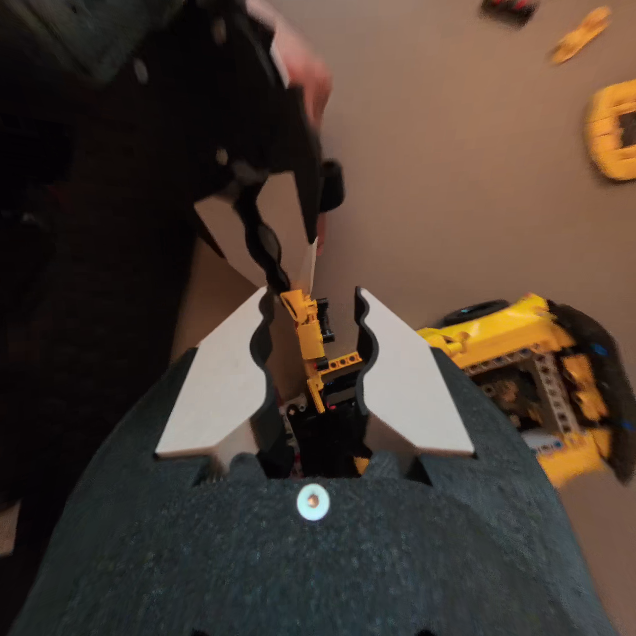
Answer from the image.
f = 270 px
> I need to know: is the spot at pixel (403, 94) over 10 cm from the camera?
yes
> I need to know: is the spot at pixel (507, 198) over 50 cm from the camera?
no
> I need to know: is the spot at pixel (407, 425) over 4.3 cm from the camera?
yes
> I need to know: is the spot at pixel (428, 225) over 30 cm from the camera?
no
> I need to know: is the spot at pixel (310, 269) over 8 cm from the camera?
yes
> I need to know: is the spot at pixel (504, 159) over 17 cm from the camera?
yes
